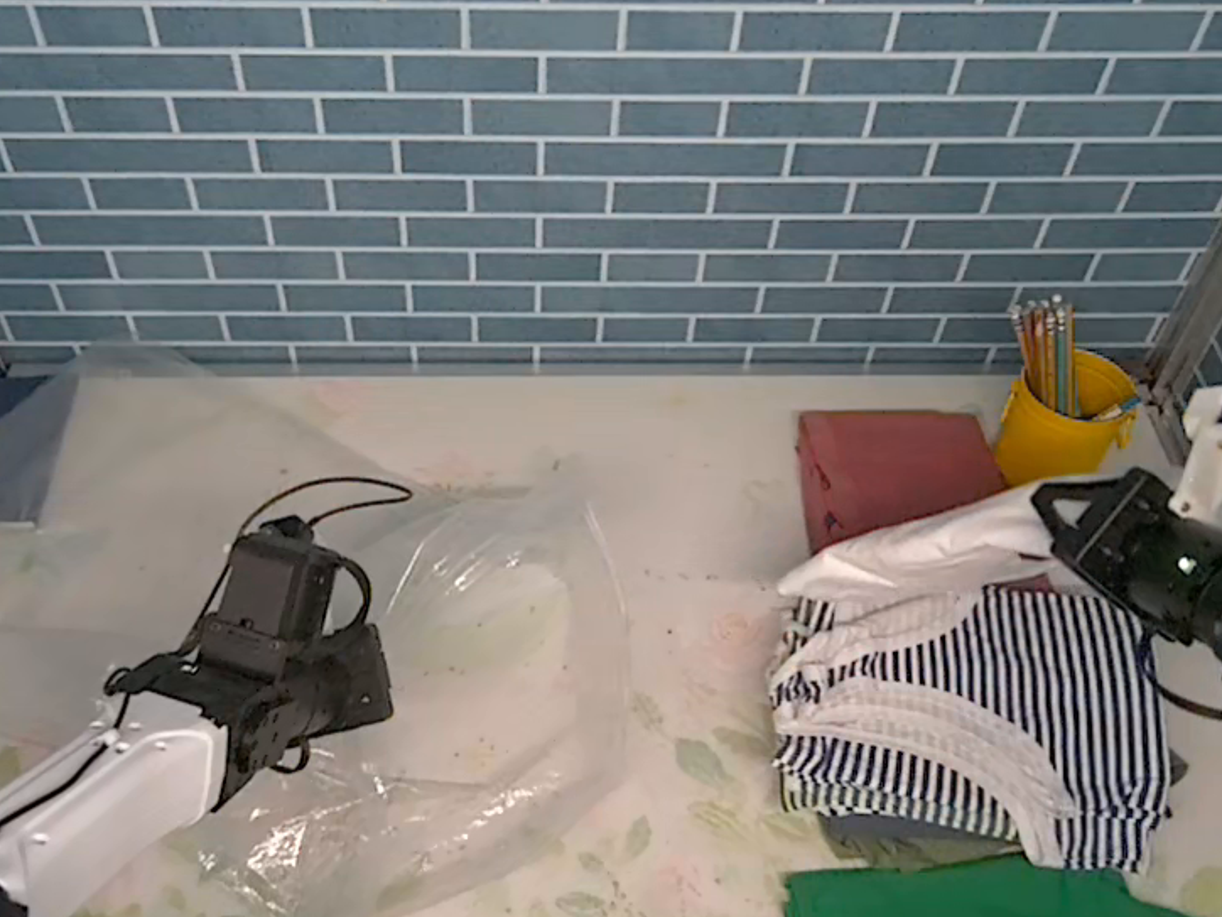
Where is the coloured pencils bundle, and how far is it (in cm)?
(1045, 326), 104.3 cm
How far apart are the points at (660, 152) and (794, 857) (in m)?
0.585
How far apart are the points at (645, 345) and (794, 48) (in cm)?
34.1
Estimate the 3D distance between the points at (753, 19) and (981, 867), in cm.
66.2
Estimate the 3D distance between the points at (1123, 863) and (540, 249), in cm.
69.1
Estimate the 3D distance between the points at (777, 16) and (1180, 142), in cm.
38.7
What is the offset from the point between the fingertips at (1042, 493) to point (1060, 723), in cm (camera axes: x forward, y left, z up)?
11.5, -6.1, -16.8
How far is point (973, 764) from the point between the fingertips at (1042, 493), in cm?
21.9
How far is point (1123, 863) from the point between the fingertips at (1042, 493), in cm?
27.5
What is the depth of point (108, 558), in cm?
109.4
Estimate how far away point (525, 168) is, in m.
1.087
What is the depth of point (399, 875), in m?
0.903
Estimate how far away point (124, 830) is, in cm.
55.9
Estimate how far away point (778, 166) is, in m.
1.088
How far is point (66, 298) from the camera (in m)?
1.200
